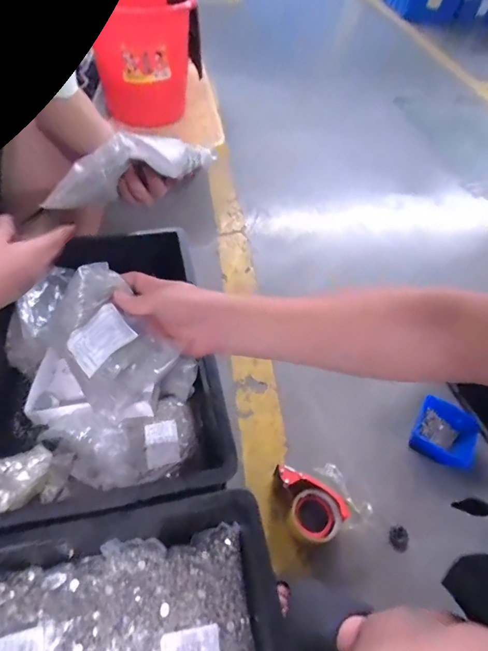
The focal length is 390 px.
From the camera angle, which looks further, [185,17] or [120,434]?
[185,17]

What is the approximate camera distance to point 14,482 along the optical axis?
505 mm

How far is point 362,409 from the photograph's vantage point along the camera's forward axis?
832 millimetres

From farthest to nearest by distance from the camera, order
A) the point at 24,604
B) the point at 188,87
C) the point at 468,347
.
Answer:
the point at 188,87
the point at 24,604
the point at 468,347

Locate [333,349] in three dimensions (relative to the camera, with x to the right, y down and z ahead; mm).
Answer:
(86, 23, 378)

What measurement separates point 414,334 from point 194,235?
81.1cm

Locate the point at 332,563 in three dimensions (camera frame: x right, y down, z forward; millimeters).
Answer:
(155, 415, 690)

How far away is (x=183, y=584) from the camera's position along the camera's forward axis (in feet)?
1.449

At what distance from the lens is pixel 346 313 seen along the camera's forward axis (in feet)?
1.181

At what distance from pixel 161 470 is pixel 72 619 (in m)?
0.199

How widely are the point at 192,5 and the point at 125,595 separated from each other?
1.348 m

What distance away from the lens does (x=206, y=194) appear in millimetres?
1205

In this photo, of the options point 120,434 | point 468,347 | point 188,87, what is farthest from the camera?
point 188,87

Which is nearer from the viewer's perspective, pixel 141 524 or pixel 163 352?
pixel 163 352

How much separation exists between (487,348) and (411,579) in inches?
22.85

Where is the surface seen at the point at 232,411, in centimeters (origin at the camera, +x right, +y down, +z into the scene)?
(-2.7, 20.0, 91.6)

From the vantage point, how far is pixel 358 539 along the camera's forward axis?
0.712 m

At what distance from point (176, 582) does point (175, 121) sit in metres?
1.242

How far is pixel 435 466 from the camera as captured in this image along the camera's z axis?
802 mm

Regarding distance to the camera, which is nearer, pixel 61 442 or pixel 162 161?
pixel 162 161

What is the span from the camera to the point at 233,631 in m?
0.431

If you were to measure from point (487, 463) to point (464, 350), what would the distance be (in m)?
0.640

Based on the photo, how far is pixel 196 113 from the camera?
127.1 centimetres
